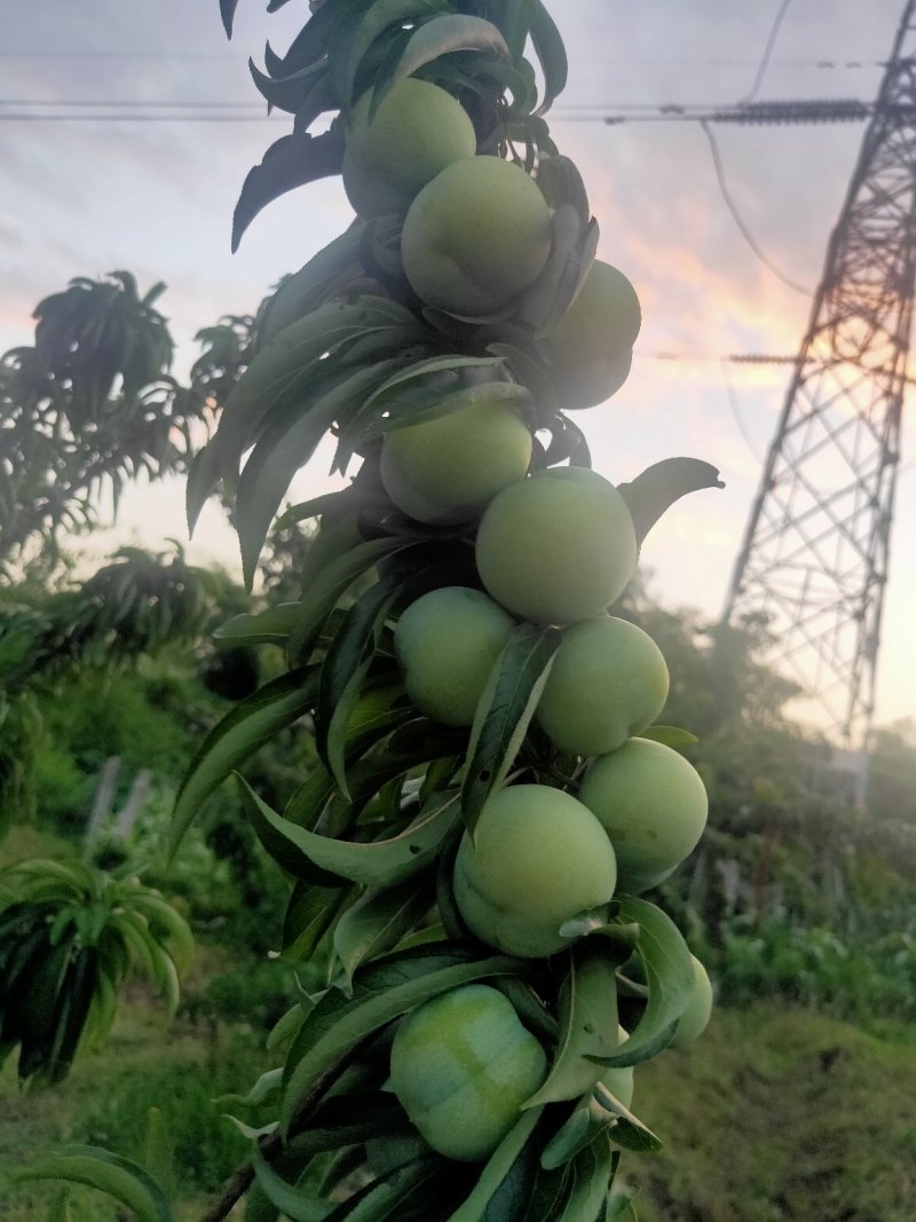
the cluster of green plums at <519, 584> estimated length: 0.29 m.
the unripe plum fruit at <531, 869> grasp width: 0.05 m.
